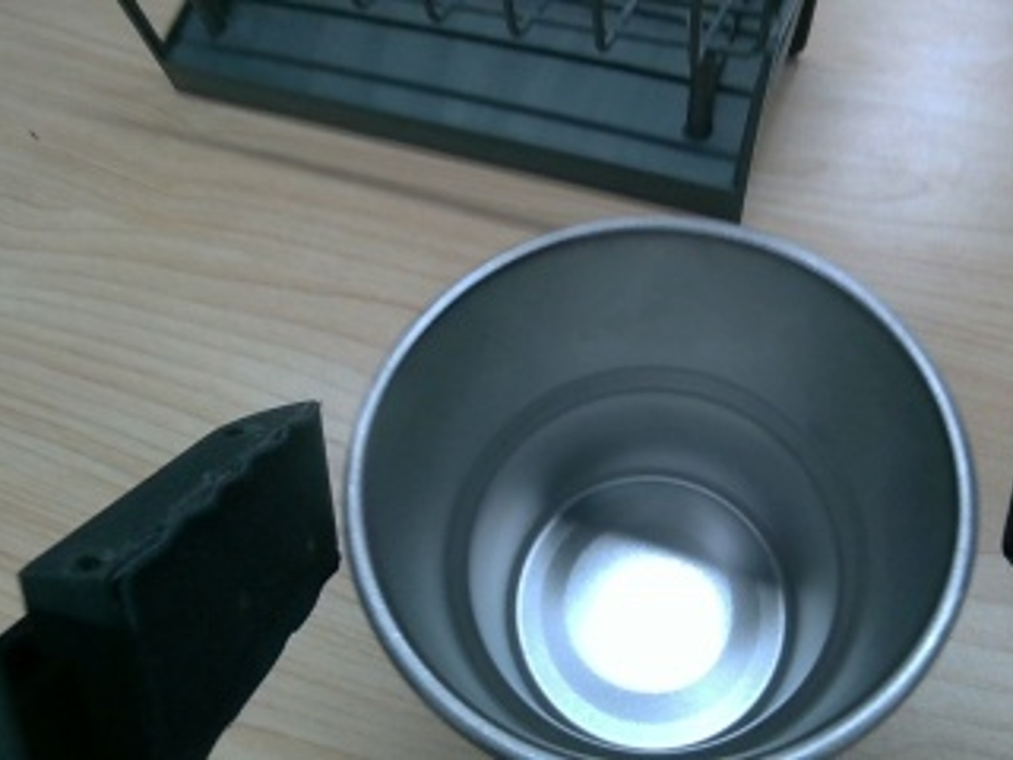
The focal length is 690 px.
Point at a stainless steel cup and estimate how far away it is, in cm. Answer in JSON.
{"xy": [660, 492], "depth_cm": 14.3}
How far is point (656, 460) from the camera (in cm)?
14.0
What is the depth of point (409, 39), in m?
0.241
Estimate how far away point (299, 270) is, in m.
0.219
